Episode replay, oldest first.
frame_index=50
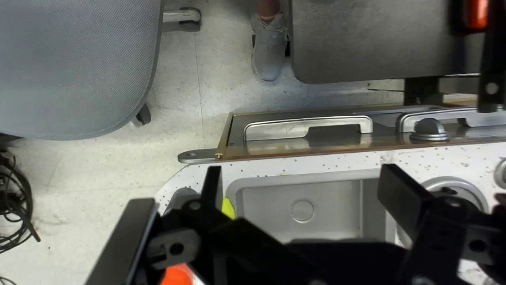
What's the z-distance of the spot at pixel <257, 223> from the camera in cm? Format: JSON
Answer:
{"value_cm": 50.0}
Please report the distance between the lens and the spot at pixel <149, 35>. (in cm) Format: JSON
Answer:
{"value_cm": 47.4}
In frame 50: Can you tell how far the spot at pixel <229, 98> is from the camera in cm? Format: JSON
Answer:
{"value_cm": 93.1}
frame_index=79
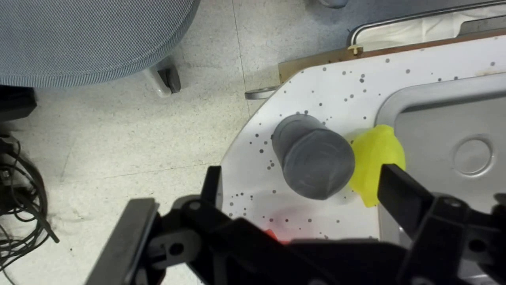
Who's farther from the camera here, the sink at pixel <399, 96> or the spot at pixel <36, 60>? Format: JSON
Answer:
{"value": "spot at pixel <36, 60>"}
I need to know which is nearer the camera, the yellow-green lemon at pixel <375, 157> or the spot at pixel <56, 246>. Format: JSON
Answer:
{"value": "yellow-green lemon at pixel <375, 157>"}
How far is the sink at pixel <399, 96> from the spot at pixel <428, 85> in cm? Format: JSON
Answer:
{"value_cm": 2.2}
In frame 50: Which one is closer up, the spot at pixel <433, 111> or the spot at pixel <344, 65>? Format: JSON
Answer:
{"value": "spot at pixel <344, 65>"}
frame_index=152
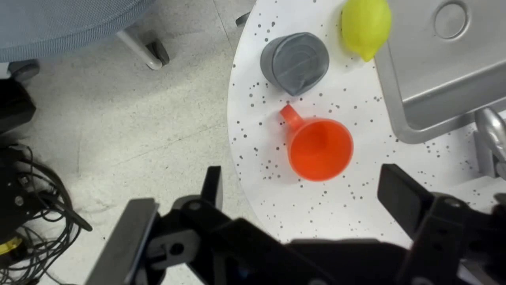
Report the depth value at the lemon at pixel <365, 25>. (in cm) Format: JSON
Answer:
{"value_cm": 22.7}
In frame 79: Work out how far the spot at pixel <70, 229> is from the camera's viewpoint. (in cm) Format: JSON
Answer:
{"value_cm": 87.1}
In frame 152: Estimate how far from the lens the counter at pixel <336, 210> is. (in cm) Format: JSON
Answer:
{"value_cm": 31.4}
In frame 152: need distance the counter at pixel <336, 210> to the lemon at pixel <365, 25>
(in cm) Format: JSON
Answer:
{"value_cm": 18.6}
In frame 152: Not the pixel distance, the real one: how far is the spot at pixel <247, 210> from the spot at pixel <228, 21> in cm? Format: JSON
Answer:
{"value_cm": 56.3}
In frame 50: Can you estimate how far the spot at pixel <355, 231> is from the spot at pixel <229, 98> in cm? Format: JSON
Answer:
{"value_cm": 57.4}
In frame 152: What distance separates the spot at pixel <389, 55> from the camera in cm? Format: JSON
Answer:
{"value_cm": 26.7}
